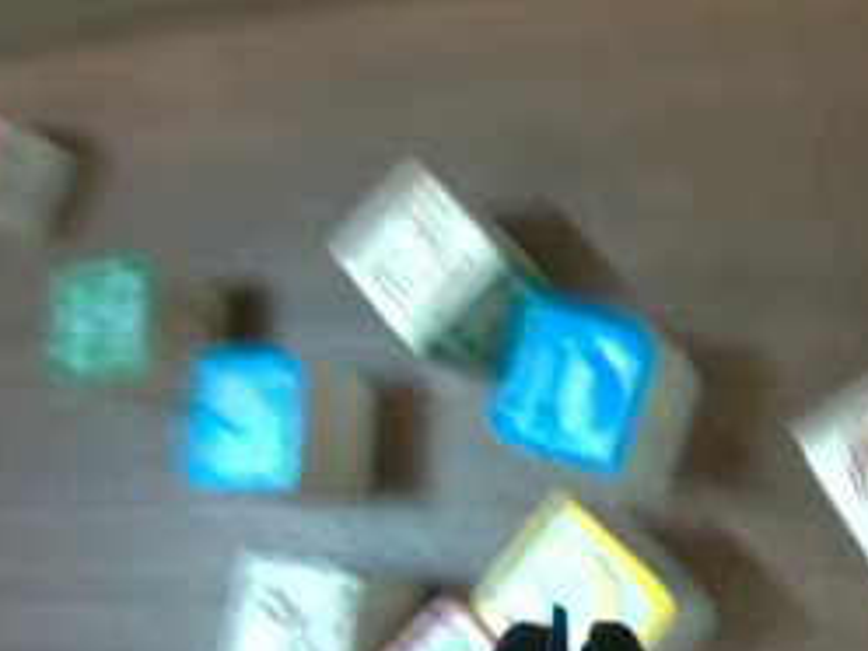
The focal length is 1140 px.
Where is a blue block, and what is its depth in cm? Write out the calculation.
Pixel: (575, 372)
Endpoints: (549, 460), (600, 308)
Size in the image = sqrt((600 - 549)**2 + (460 - 308)**2) = 160 px
True size ~ 3.2 cm
Distance from the camera = focal length * true size / size in the image = 1140 * 3.2 / 160 = 22.8 cm
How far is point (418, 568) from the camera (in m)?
0.262
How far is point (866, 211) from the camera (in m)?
0.247
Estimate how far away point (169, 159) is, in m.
0.336
